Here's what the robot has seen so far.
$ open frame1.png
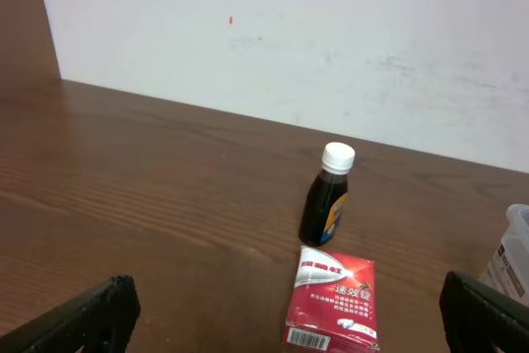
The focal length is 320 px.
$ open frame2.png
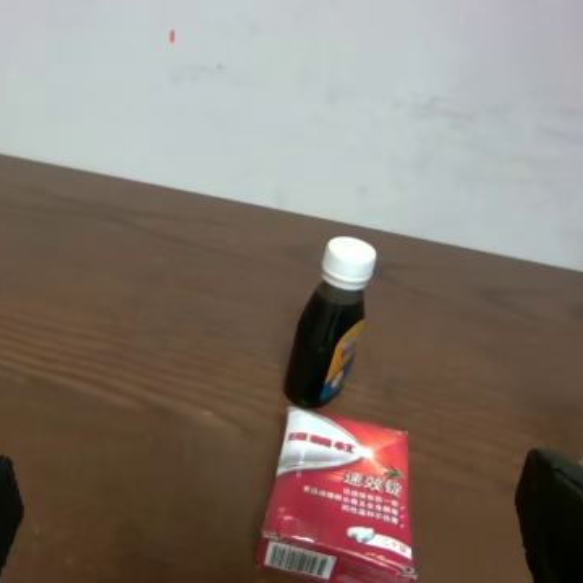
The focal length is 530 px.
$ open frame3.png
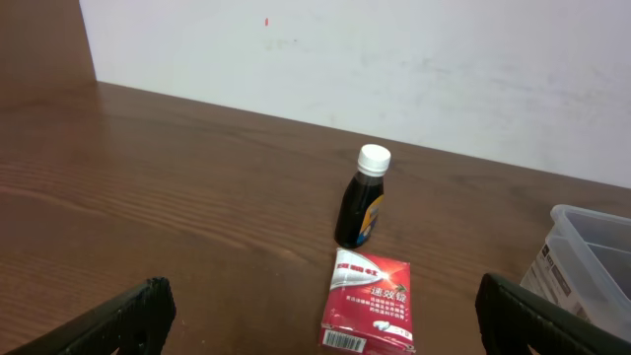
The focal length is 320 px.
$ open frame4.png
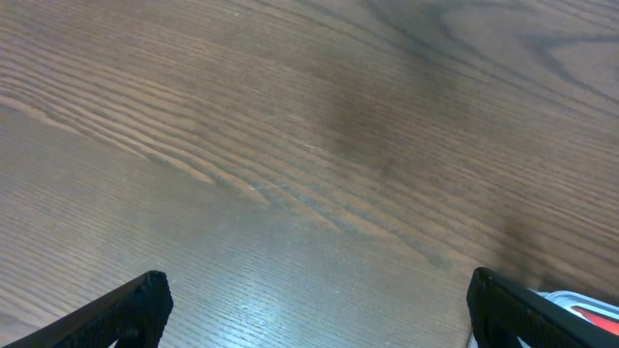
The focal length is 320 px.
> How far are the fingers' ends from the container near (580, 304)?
313 mm
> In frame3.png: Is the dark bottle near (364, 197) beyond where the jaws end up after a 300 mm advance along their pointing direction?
no
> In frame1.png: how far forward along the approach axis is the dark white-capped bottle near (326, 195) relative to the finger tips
209 mm
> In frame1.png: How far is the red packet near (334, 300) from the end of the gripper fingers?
174 mm
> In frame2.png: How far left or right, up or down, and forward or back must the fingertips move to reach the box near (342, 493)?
right: 42 mm, down: 126 mm, forward: 115 mm
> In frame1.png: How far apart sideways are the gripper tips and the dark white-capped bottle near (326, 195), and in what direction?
right: 44 mm
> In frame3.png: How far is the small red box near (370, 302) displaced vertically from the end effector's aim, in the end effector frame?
down: 126 mm
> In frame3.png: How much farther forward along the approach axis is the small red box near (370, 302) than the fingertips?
113 mm
